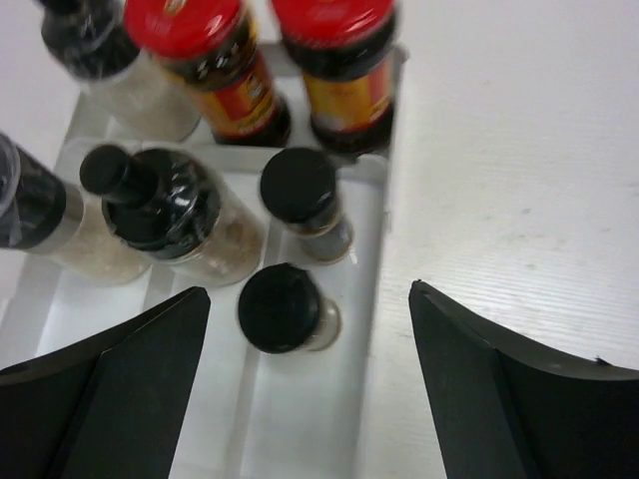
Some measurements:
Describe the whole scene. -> A white divided tray sits on a pale surface, holding several bottles with black tops and two dark jars with red lids and red and yellow labels. The surface to the right of the tray is empty. Two black gripper fingers reach in from the bottom of the view.
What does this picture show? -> It shows a gripper's view of a white tray holding an assortment of bottles and jars on a light-coloured surface.
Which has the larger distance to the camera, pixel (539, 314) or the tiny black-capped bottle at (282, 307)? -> Pixel (539, 314), it's more distant.
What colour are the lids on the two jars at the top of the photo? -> The lids on the two jars are red.
